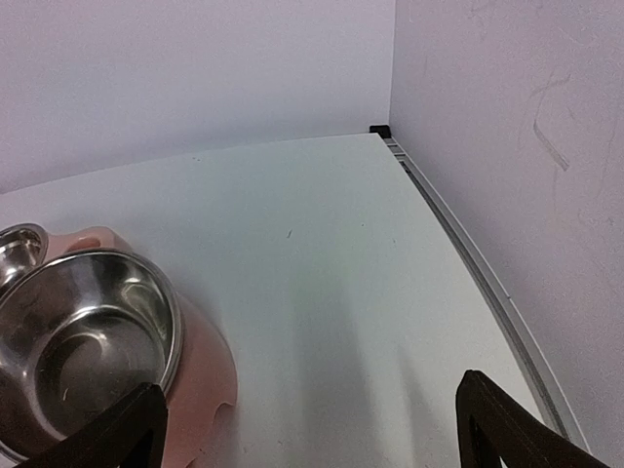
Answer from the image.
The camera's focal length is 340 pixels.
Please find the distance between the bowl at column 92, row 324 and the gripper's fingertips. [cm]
16.3 centimeters.

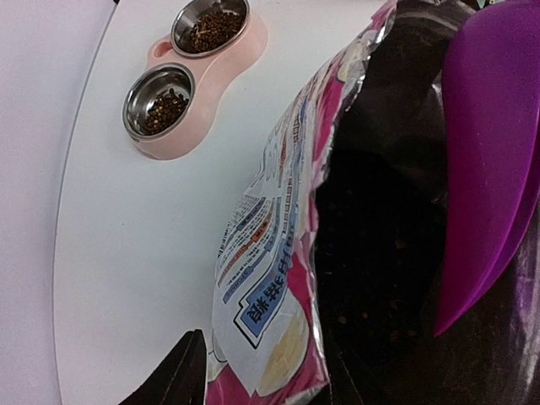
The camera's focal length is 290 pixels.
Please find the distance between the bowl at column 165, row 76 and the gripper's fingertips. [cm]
43.9 centimeters.

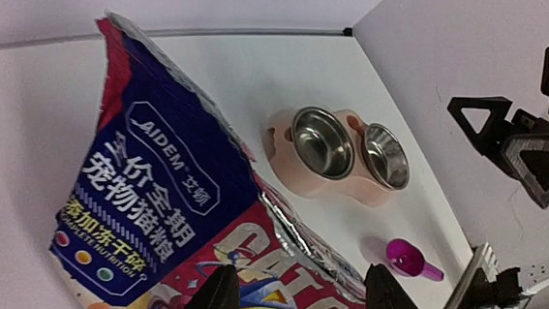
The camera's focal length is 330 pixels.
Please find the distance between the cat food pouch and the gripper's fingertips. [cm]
10.9 centimeters.

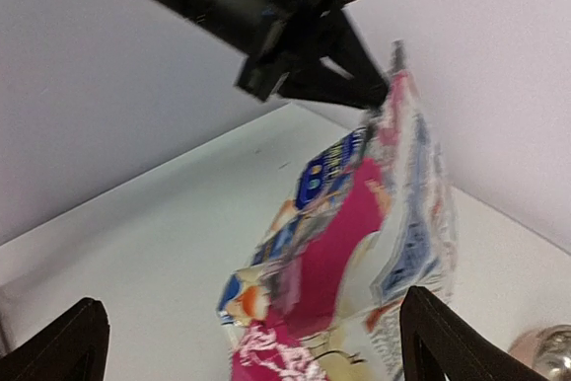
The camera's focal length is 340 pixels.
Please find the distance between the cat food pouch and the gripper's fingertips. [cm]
9.1 centimeters.

